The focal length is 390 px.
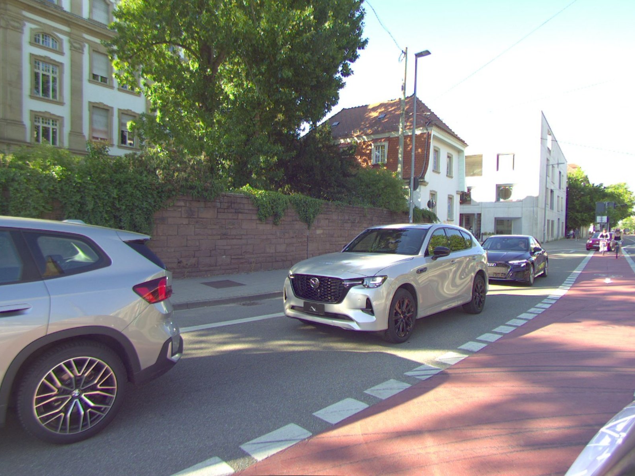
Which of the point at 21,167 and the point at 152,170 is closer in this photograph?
the point at 21,167

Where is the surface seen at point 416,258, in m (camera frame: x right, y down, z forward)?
(1.48, 0.29, 5.97)

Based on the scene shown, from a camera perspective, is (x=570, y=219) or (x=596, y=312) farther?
(x=570, y=219)

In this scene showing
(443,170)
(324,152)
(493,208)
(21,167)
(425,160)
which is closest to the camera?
(21,167)

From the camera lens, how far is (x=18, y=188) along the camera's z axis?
8.05 meters

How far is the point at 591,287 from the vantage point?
35.3 ft

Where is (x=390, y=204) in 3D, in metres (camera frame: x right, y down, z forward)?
(3.63, -1.64, 19.99)

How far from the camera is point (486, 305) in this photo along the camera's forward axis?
8.33 m

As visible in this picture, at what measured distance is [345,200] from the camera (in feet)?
58.1

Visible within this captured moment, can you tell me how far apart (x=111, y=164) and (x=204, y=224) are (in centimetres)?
282

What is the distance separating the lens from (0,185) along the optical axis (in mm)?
7867

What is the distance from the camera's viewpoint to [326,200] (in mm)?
15656

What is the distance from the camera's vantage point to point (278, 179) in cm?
1745

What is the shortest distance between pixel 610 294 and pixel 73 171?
12.9 meters

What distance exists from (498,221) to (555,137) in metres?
14.4

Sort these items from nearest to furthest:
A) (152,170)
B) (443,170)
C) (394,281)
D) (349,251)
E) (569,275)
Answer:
(394,281) < (349,251) < (152,170) < (569,275) < (443,170)

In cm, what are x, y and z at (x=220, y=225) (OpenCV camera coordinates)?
(-289, -37, 1158)

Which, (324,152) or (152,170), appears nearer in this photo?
(152,170)

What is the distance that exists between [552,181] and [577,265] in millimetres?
37272

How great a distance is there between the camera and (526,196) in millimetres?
43207

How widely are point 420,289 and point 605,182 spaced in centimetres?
7832

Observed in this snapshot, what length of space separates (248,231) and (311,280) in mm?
7020

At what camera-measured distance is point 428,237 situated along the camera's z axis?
6.43 m
